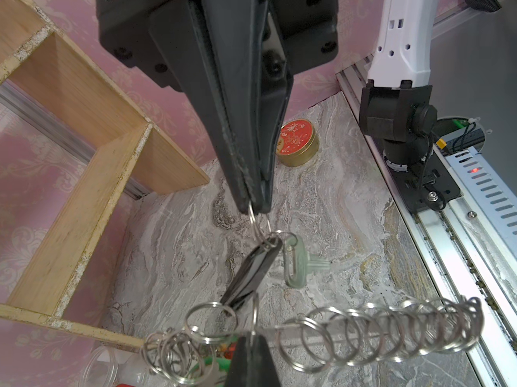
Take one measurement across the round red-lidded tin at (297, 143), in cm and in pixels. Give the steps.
Real span: about 10.5 cm
Opposite edges: (292, 167), (304, 119)
Apparent span = sqrt((304 - 292)^2 + (167 - 119)^2) = 49 px
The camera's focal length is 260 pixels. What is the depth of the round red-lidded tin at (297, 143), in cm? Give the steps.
Depth = focal length * real span / apparent span = 260 * 10.5 / 49 = 55.7 cm
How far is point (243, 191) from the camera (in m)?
0.101
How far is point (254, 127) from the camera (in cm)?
9.8
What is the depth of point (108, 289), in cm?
70.7
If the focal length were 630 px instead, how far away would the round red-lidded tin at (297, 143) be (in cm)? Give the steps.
Depth = focal length * real span / apparent span = 630 * 10.5 / 49 = 135.0 cm
